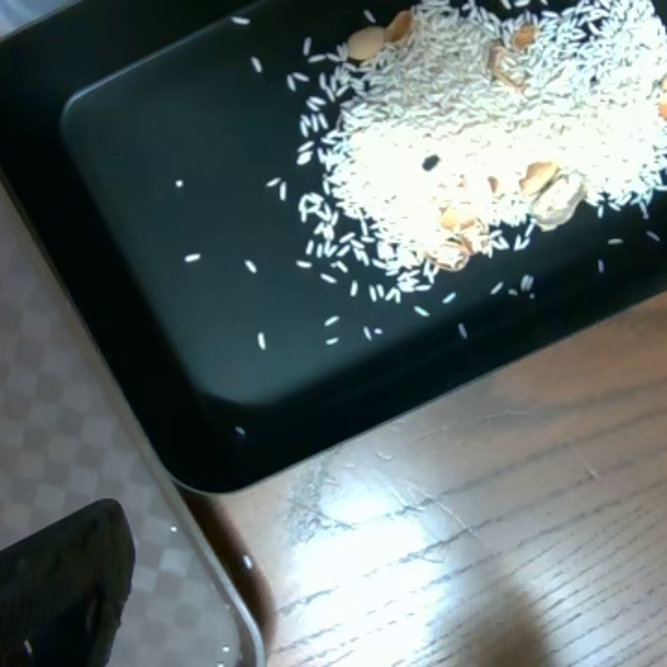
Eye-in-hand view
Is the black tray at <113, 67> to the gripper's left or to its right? For the black tray at <113, 67>, it's left.
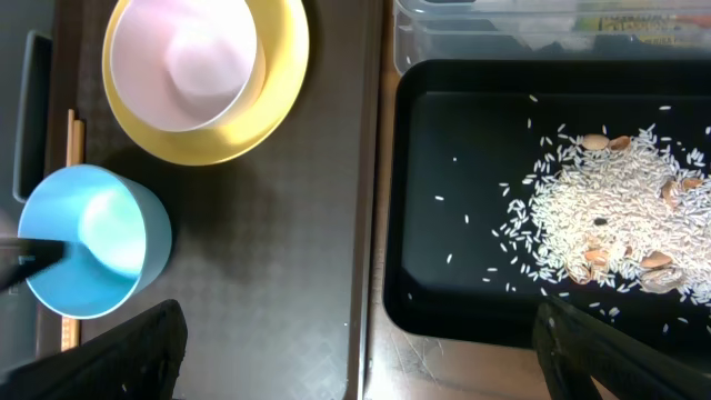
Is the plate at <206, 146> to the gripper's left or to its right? For the plate at <206, 146>, it's left.
